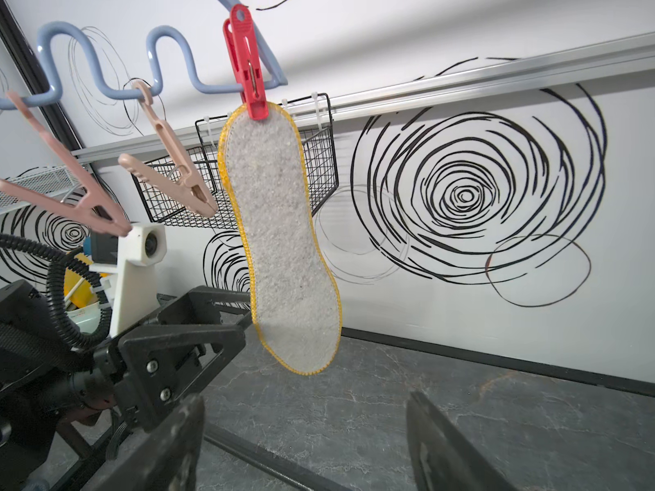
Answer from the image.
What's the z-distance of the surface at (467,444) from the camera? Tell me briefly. The camera is separated from the surface at (467,444) by 7.3 cm.
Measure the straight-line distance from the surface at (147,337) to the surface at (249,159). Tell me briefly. From the surface at (147,337) to the surface at (249,159) it is 12.8 cm.
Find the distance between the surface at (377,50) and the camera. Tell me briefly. The surface at (377,50) lies at roughly 36.2 cm from the camera.
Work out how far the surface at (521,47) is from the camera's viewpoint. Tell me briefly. In camera coordinates, the surface at (521,47) has a depth of 32.0 cm.
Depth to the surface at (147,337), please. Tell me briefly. The distance between the lens and the surface at (147,337) is 16.9 cm.
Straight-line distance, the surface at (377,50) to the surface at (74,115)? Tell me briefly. The 3D distance between the surface at (377,50) and the surface at (74,115) comes to 74.7 cm.
